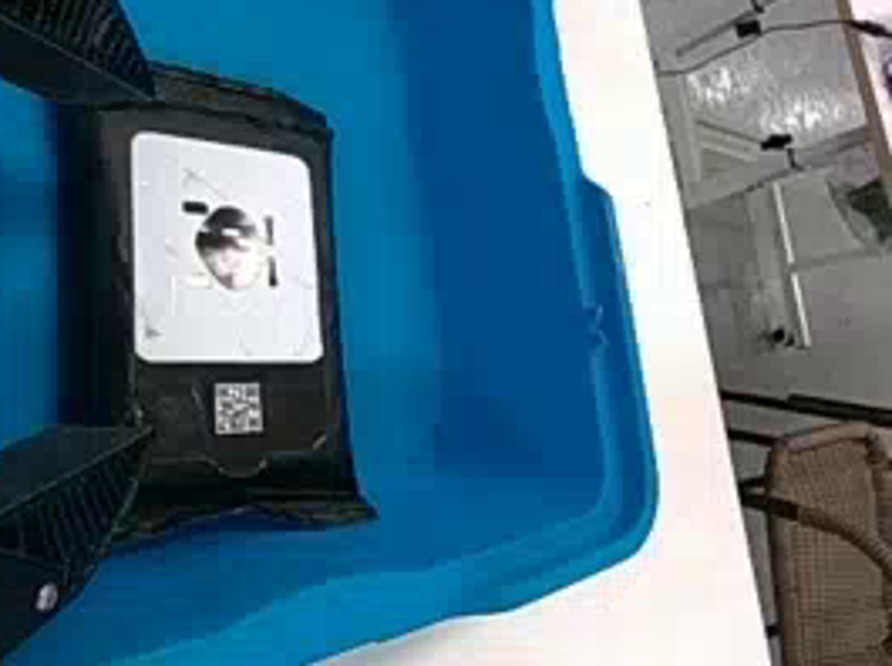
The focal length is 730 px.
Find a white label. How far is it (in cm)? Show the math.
Location: (223, 200)
Edges: (227, 146), (227, 361)
Span in pixels = 361 - 146 = 215 px
Actual span ≈ 6.4 cm
Depth = focal length · actual span / span in pixels = 730 · 6.4 / 215 = 21.7 cm
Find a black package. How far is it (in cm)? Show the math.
Location: (213, 358)
Edges: (181, 72), (232, 510)
Span in pixels = √((232 - 181)² + (510 - 72)²) = 441 px
Actual span ≈ 12.7 cm
Depth = focal length · actual span / span in pixels = 730 · 12.7 / 441 = 21.0 cm
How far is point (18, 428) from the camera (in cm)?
19.1
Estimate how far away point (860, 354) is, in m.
2.390
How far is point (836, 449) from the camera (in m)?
1.185
